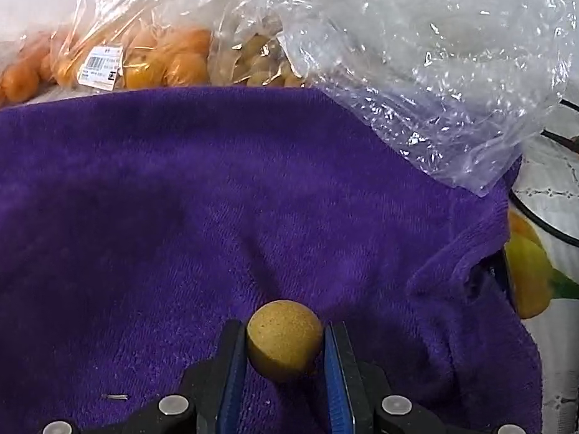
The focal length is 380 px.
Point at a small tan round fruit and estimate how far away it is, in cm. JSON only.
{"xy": [283, 346], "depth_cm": 10.8}
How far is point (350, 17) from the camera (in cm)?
19.1
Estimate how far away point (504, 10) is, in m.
0.136
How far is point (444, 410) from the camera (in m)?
0.112
